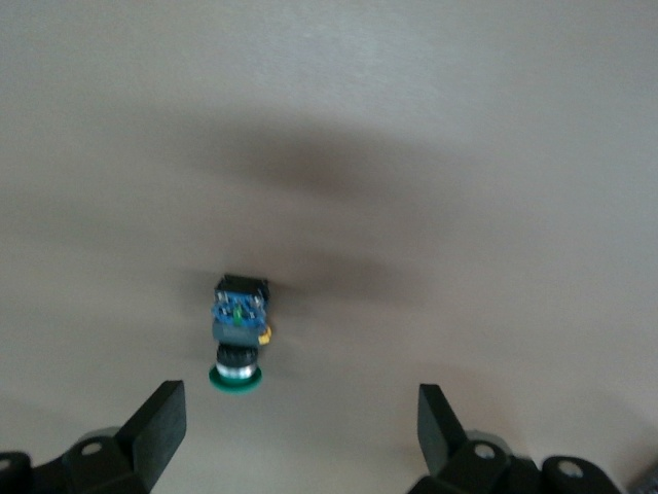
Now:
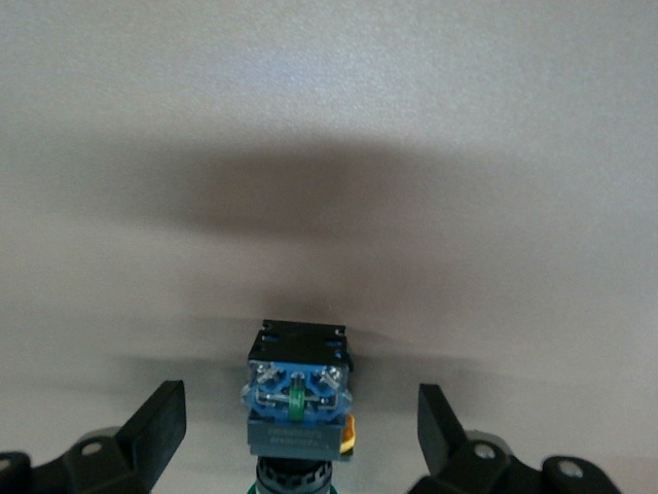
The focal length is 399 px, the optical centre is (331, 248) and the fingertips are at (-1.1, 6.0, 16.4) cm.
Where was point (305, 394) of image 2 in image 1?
[242, 311]
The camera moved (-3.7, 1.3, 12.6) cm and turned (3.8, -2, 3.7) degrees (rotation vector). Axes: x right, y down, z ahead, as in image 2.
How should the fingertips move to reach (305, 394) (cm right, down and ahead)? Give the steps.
In image 1: (242, 311)
Lens distortion: small
With the camera's turn undone = (242, 311) rotated by (-3.8, 2, -3.7) degrees = (261, 343)
Parallax in y = 343 − 394 = -51 px
Pixels from centre = 343 − 248 = 95 px
Depth = (focal length × move down − pixels from centre × move ahead) / parallax = (399 × 1.3 − 95 × 12.6) / (-51) = (518.7 − 1197) / (-51) = -678.3 / (-51) = 13.3 cm
Right of the camera = (x − centre x) × depth / focal length = (305 − 331) × 13.3 / 399 = -0.9 cm
Down from the camera = (y − centre y) × depth / focal length = (394 − 248) × 13.3 / 399 = 4.9 cm
Offset = (right, down, depth) − fingertips = (-0.9, 4.9, 13.3) − (-1.1, 6.0, 16.4) = (0.2, -1.1, -3.1) cm
Between the fingers? maybe
